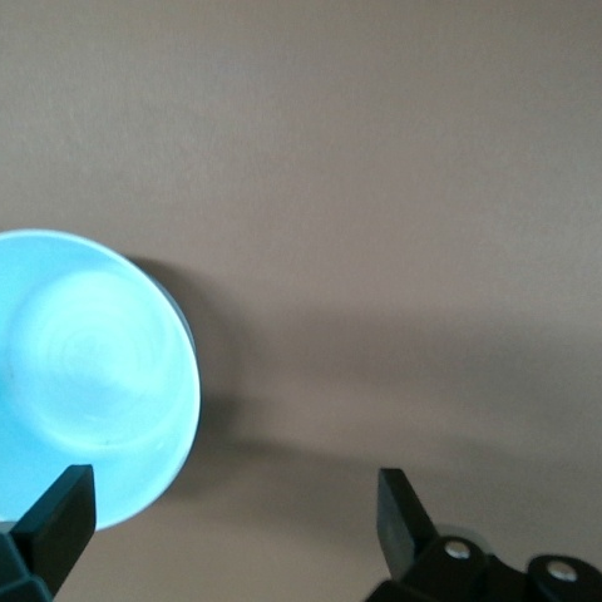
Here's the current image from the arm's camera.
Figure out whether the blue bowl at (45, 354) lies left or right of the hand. left
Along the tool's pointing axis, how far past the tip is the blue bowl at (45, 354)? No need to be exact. 0.06 m
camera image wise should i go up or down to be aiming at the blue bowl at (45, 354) up
